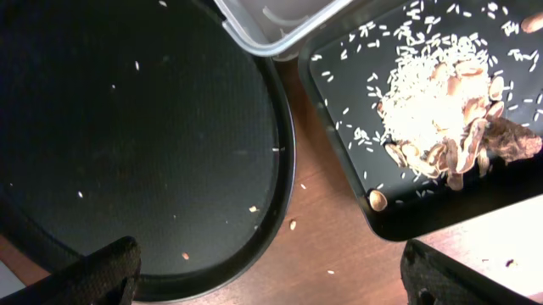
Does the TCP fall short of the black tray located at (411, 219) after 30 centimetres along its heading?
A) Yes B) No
B) No
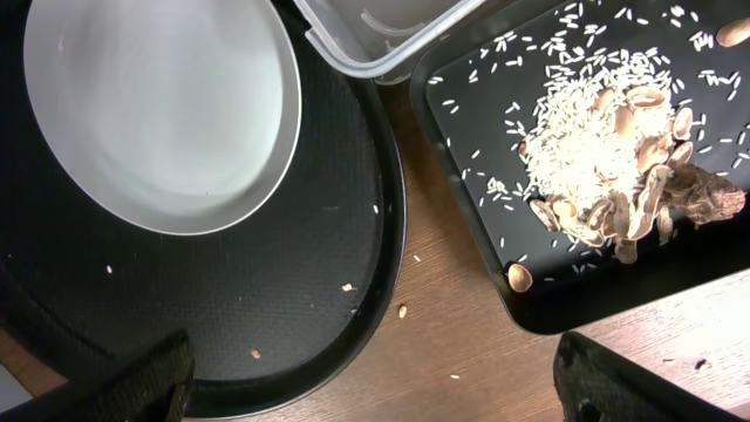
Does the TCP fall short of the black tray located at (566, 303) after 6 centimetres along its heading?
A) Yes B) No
A) Yes
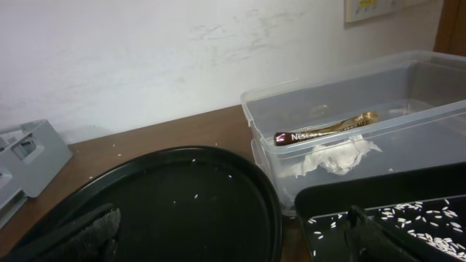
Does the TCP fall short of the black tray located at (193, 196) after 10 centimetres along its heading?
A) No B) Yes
B) Yes
